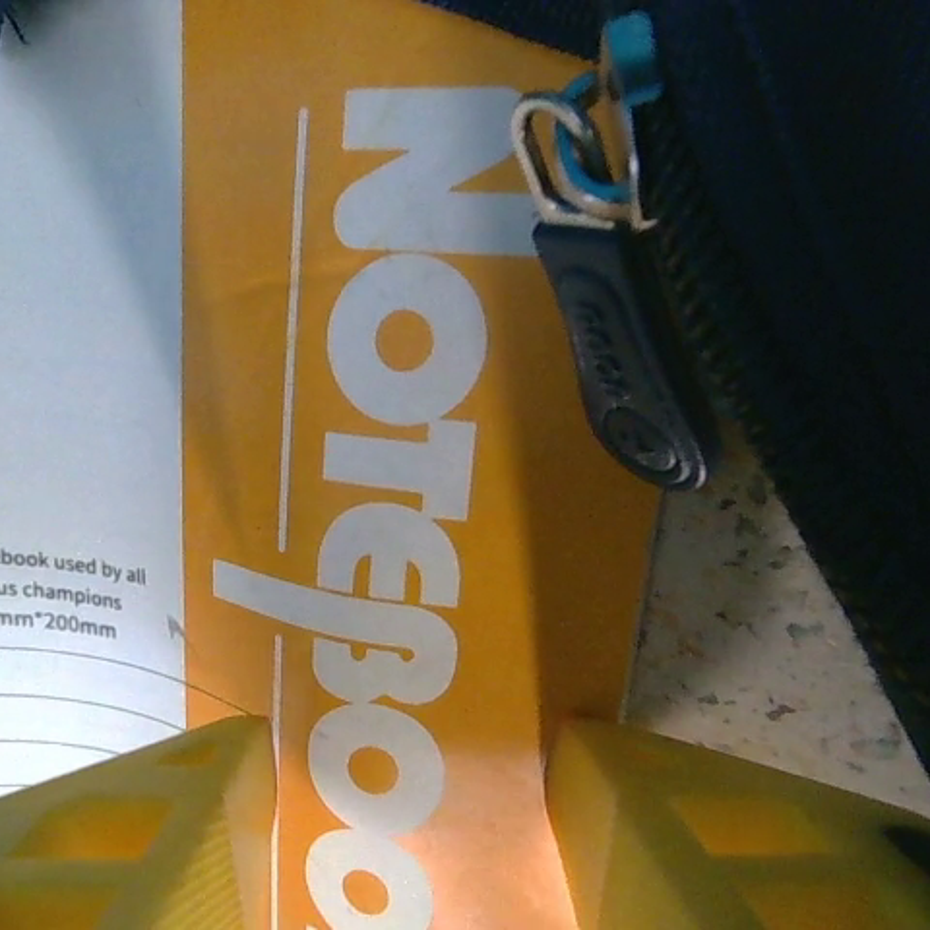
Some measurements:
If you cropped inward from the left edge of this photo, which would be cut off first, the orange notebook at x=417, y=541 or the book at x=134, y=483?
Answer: the book
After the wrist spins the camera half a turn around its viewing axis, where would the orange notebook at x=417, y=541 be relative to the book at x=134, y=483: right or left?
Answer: left
